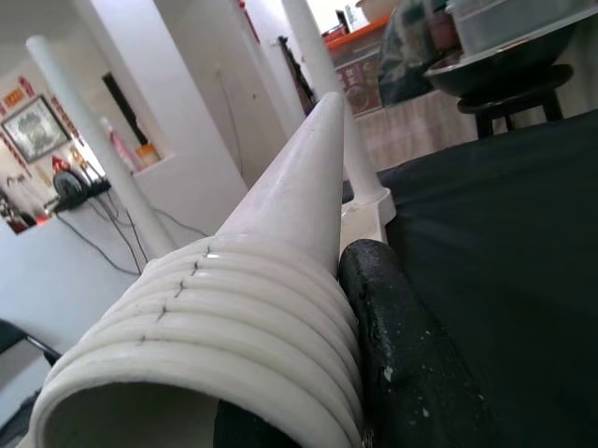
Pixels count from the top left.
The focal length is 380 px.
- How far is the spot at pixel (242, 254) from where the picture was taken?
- Maybe 6.9 centimeters.
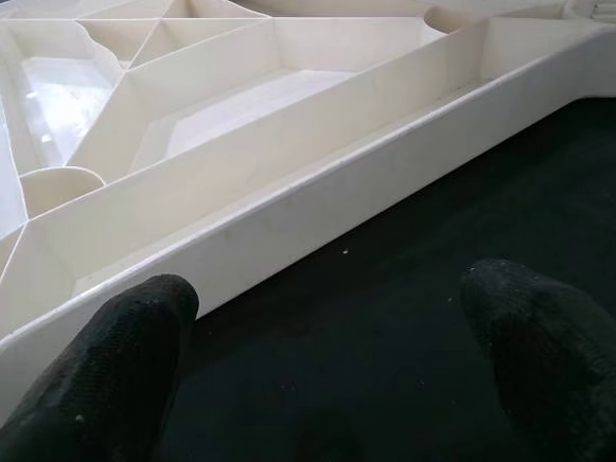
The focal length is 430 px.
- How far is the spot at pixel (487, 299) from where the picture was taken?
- Maybe 8.6 centimeters.
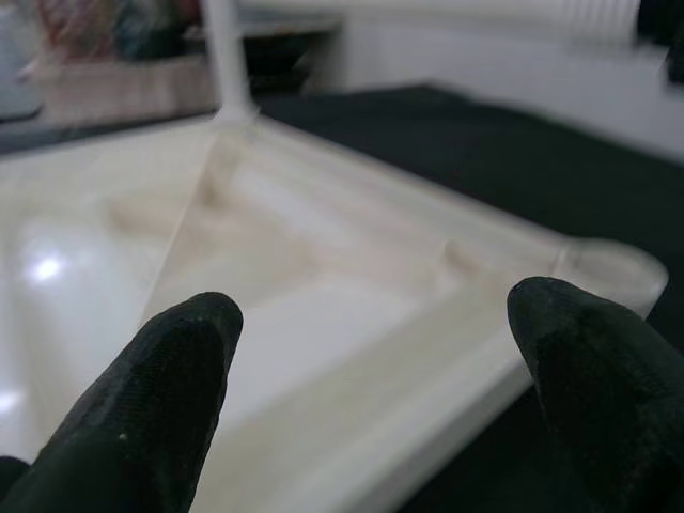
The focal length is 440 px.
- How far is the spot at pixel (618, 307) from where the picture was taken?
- Maybe 7.8 centimeters.
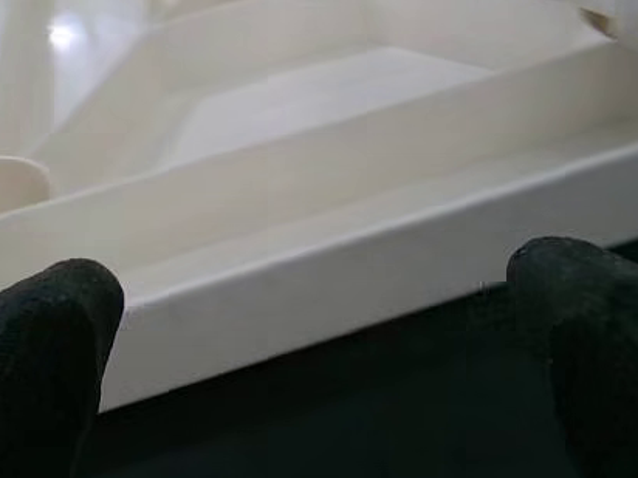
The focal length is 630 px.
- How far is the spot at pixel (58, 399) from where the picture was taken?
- Maybe 7.4 centimeters.
